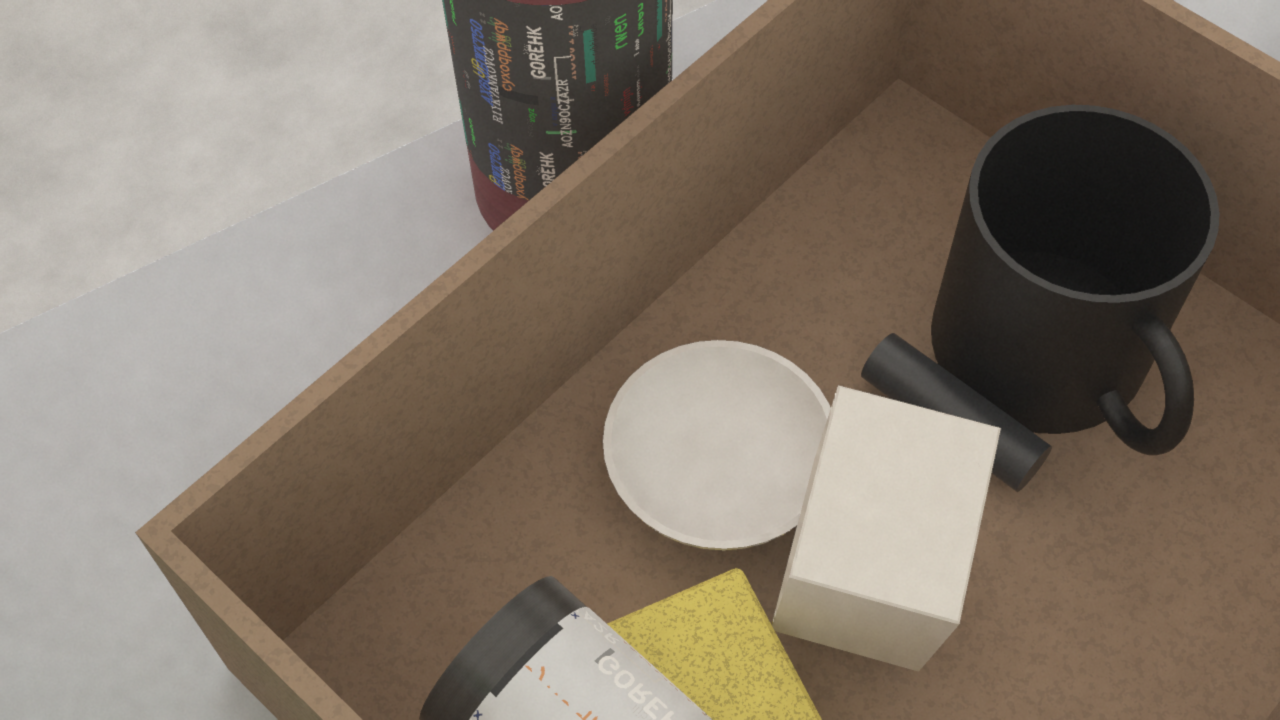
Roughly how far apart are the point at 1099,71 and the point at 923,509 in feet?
0.75

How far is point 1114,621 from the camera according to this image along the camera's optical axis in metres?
0.58

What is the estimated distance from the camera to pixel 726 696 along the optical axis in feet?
1.75

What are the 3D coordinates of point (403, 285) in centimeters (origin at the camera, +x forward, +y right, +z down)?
(66.9, -10.1, -3.2)

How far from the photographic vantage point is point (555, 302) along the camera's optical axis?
0.59 meters

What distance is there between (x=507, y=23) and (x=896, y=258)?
0.686 ft

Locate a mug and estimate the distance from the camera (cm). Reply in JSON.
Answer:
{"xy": [1084, 235], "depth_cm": 64.8}

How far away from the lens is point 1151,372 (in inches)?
25.15

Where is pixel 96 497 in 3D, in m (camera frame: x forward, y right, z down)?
(0.619, -0.215, 0.054)

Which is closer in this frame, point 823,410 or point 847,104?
point 823,410

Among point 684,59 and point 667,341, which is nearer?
point 667,341

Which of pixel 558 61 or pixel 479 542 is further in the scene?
pixel 479 542

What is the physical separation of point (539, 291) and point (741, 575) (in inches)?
4.97

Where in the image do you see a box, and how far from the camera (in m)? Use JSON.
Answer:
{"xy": [887, 529], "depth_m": 0.498}

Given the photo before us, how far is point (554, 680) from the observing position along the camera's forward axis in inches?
18.37

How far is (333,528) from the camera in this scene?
0.56m

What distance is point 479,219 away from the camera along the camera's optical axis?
27.04 inches

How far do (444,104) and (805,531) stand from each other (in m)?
0.74

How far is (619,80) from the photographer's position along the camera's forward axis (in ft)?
1.92
